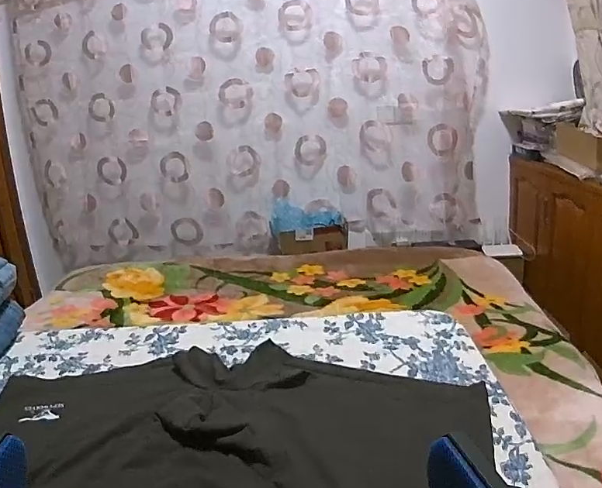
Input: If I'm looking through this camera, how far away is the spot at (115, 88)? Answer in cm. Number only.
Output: 210
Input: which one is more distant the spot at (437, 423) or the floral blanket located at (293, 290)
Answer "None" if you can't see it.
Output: floral blanket located at (293, 290)
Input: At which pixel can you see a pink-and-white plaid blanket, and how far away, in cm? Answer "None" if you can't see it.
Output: None
